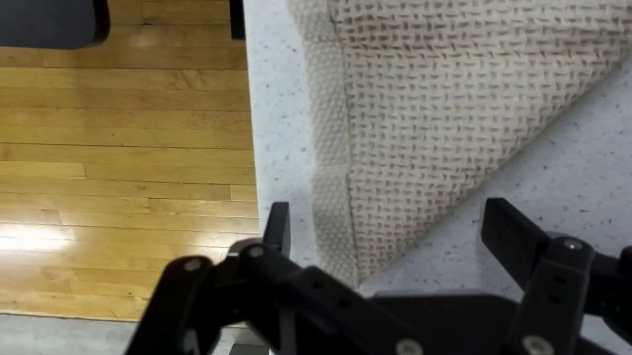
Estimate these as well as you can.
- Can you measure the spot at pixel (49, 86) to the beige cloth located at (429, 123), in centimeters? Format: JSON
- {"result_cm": 127.4}
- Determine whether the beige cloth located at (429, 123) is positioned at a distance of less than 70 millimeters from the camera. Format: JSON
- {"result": false}
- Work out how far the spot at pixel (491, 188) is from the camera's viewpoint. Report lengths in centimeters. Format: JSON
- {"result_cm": 16.6}
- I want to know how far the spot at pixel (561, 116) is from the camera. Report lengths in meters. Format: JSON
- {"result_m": 0.151}
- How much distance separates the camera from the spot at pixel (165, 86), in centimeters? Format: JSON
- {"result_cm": 103.9}
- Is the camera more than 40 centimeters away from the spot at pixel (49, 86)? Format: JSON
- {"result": true}
